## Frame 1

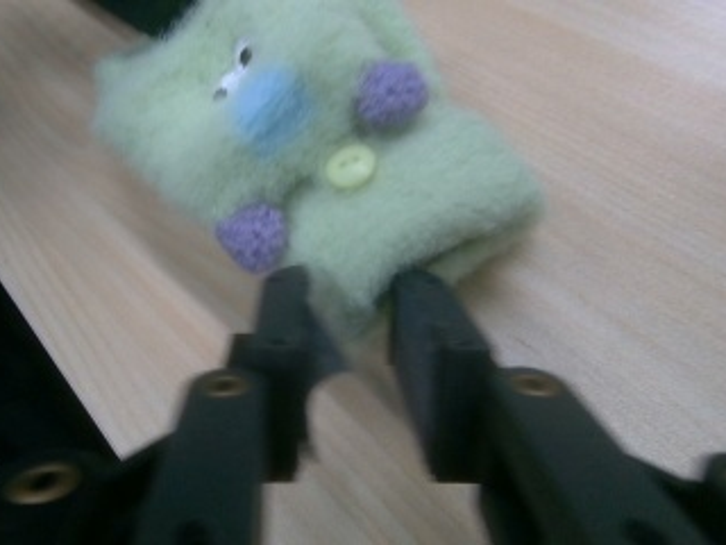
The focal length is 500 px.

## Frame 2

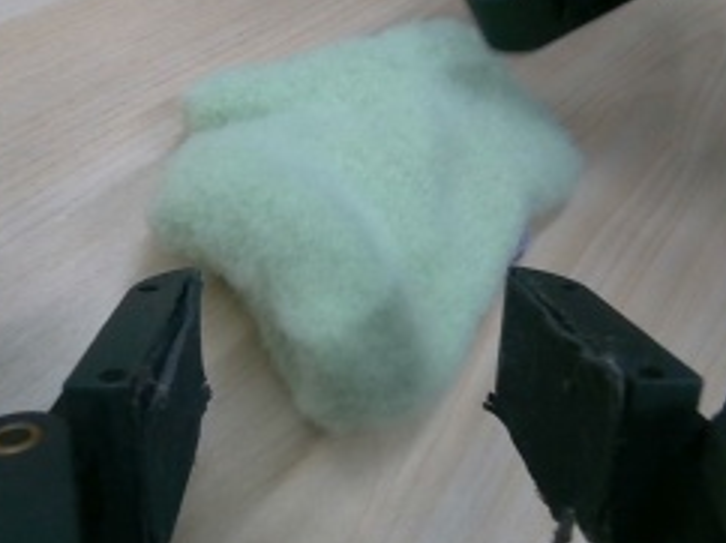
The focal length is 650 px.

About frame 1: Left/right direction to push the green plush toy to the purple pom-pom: right.
